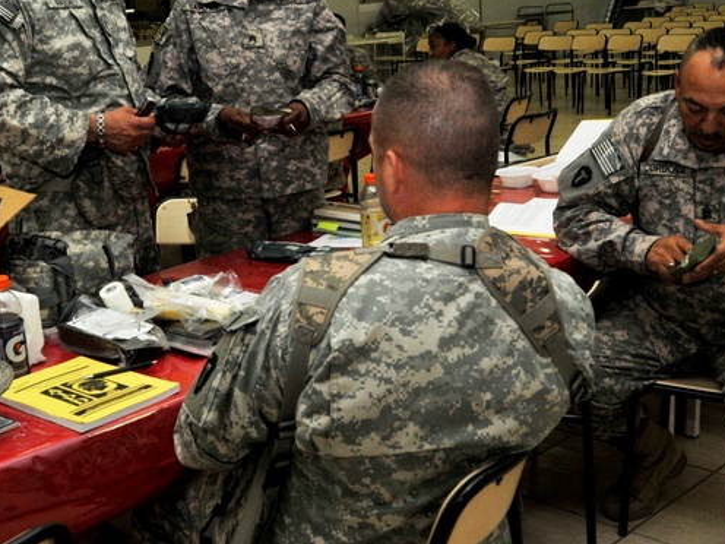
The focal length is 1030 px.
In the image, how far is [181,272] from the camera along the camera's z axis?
2.76 meters

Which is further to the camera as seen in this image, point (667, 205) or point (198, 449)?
point (667, 205)

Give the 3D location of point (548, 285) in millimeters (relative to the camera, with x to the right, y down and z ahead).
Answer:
(280, 21, 1622)

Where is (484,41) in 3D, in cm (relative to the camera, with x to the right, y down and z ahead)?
(159, -306, 1402)

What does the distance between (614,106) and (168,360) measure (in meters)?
11.5

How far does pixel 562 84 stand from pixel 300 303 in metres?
14.5

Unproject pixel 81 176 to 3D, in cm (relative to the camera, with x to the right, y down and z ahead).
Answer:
(-78, -27, 282)

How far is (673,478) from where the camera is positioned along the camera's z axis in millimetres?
3270

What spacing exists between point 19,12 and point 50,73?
189 millimetres

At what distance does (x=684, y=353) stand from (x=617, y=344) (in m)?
0.18

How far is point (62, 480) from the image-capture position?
175 centimetres

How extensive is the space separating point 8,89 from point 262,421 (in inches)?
56.2

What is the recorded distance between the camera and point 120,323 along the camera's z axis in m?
2.19

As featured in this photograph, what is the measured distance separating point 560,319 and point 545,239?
1561 millimetres

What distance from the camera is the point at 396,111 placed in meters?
1.62

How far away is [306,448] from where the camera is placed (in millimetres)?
1544

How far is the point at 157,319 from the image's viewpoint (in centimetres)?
223

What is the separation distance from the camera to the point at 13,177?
276cm

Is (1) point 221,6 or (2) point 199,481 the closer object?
(2) point 199,481

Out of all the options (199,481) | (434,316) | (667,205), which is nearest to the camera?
(434,316)

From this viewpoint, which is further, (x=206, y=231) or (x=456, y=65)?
(x=206, y=231)

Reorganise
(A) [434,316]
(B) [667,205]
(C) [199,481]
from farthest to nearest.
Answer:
1. (B) [667,205]
2. (C) [199,481]
3. (A) [434,316]

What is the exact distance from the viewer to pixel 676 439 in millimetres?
3414
